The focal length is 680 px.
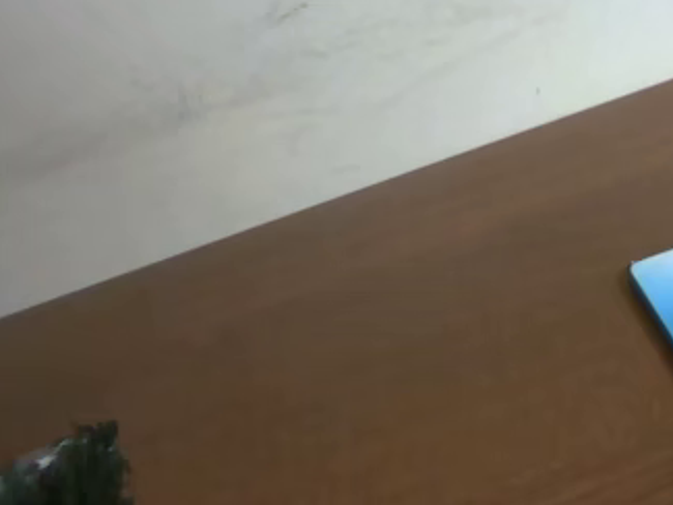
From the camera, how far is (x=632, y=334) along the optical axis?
339 millimetres

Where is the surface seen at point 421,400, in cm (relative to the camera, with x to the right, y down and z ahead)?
(4.7, 8.1, 36.9)

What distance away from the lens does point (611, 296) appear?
0.37 m

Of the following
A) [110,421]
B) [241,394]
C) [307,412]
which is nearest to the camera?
[307,412]

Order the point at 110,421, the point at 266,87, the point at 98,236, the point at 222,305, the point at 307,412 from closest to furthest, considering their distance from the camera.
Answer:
the point at 307,412, the point at 110,421, the point at 222,305, the point at 266,87, the point at 98,236

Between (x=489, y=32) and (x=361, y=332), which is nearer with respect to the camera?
(x=361, y=332)

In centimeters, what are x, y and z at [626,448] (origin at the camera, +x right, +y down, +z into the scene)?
(12.9, 8.8, 28.5)

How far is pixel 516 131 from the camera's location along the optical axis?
60.8 centimetres

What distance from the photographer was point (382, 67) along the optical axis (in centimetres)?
58.3

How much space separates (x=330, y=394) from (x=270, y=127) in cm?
28.9

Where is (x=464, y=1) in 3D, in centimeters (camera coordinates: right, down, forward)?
(10.8, -21.3, 55.3)

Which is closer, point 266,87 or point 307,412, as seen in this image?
point 307,412

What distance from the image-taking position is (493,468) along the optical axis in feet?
1.01

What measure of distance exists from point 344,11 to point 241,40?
9.0 cm

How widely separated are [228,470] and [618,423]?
0.21m

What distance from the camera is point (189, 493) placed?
0.39 m

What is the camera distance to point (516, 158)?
0.57 meters

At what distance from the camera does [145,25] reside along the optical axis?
0.57 metres

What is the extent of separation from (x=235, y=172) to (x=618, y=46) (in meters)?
0.36

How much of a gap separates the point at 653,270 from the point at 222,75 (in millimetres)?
393

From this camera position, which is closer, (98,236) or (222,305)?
(222,305)

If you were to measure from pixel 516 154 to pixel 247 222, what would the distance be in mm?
261

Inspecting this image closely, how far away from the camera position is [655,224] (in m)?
0.41
